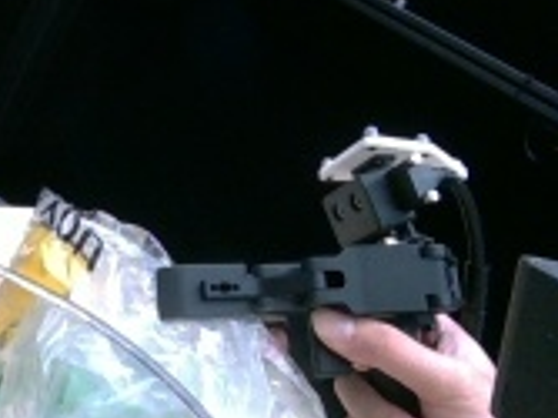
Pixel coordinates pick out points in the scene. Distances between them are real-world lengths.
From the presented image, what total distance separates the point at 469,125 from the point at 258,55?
0.41 metres

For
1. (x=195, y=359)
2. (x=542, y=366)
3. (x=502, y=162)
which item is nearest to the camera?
(x=542, y=366)

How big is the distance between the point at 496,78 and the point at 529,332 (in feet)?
3.88

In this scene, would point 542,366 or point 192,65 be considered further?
point 192,65

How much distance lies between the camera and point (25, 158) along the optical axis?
163.9 cm

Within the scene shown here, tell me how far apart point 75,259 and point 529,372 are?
0.24m

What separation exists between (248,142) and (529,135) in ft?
1.56

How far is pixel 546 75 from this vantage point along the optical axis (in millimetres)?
1244

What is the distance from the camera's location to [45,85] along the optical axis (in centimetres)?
163.8

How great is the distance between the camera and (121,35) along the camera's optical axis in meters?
1.57

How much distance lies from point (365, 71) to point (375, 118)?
8.7 centimetres

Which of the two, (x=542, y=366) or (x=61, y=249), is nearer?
(x=542, y=366)

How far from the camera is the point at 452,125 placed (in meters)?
1.26

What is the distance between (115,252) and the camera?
321 millimetres

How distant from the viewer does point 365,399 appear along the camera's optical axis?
1.104 ft

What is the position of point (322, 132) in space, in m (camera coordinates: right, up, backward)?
(0.069, 0.136, -1.350)

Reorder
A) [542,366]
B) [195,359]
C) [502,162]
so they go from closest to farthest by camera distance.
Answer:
1. [542,366]
2. [195,359]
3. [502,162]

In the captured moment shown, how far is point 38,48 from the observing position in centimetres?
158.1

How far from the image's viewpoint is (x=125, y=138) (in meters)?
1.52

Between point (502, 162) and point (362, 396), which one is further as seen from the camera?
point (502, 162)

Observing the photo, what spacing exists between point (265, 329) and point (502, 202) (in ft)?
3.14

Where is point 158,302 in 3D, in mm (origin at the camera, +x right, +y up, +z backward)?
(-53, -41, -311)

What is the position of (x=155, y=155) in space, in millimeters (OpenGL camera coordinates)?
(-259, 110, -1491)
